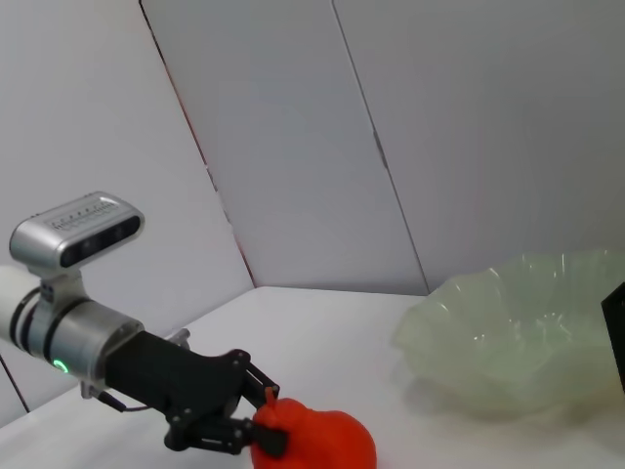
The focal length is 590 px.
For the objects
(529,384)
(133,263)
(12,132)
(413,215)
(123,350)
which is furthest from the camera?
(133,263)

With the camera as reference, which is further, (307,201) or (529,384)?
(307,201)

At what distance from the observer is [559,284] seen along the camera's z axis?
53.3cm

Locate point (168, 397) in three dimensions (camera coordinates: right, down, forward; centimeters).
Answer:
(-10.9, 11.7, 43.0)

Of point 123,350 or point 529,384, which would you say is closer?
point 529,384

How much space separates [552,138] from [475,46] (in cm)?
11.3

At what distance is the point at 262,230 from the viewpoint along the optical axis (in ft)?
3.184

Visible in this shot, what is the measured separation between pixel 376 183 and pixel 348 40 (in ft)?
0.564

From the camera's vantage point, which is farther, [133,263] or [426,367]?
[133,263]

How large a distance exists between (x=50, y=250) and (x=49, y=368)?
1.631 ft

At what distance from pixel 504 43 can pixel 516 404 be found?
321mm

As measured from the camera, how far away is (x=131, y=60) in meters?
0.923

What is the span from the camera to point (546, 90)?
532 millimetres

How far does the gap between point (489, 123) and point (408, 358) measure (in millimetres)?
247

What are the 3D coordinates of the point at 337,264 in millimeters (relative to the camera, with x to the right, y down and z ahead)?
(27, 41, 862)

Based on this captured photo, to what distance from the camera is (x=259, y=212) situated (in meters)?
0.957

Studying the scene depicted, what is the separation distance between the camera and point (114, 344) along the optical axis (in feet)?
1.488

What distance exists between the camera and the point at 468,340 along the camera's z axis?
21.74 inches

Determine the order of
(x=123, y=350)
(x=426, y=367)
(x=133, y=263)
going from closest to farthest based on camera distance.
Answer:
(x=123, y=350)
(x=426, y=367)
(x=133, y=263)

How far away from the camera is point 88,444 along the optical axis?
660mm

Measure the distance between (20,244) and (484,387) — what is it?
344 mm

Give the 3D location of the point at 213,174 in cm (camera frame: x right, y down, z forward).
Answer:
(-18.0, -10.5, 100.7)

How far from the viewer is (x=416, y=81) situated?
0.630m
